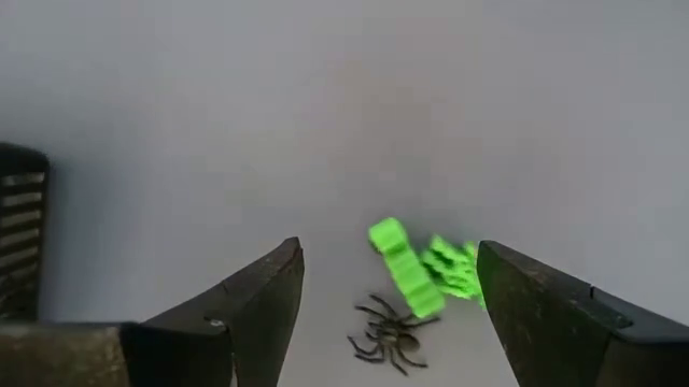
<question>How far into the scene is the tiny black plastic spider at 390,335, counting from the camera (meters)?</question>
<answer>0.130</answer>
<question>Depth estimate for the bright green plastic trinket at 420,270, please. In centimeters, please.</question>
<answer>11.6</answer>
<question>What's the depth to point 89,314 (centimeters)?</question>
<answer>13.6</answer>
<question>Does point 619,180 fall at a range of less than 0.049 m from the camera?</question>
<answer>No</answer>
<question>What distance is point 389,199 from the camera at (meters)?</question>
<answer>0.126</answer>
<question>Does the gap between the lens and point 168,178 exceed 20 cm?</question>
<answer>No</answer>
